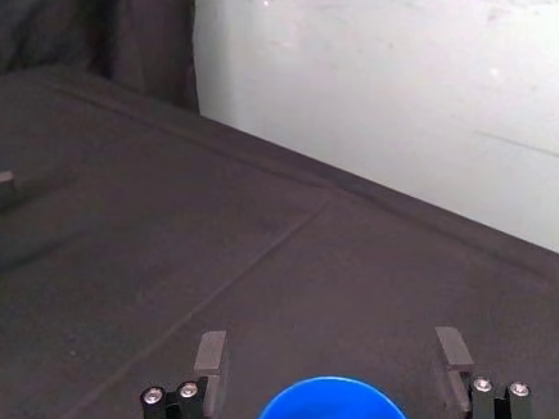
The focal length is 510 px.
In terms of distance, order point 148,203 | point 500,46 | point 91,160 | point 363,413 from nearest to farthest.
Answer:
1. point 363,413
2. point 148,203
3. point 91,160
4. point 500,46

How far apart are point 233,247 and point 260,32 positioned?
56.0cm

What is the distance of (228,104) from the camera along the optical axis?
103.1cm

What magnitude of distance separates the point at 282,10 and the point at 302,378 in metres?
0.66

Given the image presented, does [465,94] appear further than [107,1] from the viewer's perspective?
No

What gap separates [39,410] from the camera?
319 millimetres

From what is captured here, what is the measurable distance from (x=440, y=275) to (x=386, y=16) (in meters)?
0.45

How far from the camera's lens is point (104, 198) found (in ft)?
1.65

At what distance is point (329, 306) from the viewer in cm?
37.9

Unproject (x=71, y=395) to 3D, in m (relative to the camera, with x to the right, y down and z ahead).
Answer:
(-0.130, 0.116, 0.327)

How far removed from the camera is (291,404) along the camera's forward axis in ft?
0.71

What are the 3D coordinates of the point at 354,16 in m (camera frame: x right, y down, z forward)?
(0.111, -0.289, 0.736)

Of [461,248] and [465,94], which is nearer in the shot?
[461,248]

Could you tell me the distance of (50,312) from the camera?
0.38 meters

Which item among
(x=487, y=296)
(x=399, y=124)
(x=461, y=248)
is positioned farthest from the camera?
(x=399, y=124)

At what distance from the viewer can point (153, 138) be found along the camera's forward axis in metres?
0.60

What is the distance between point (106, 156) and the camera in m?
0.57

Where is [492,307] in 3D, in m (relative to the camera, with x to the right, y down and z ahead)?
(0.158, 0.072, 0.371)

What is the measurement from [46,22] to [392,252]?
0.66 m

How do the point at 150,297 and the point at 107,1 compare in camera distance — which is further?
the point at 107,1

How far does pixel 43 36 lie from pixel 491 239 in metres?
0.72

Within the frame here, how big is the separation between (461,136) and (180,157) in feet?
1.31

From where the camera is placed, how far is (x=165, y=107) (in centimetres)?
67.2
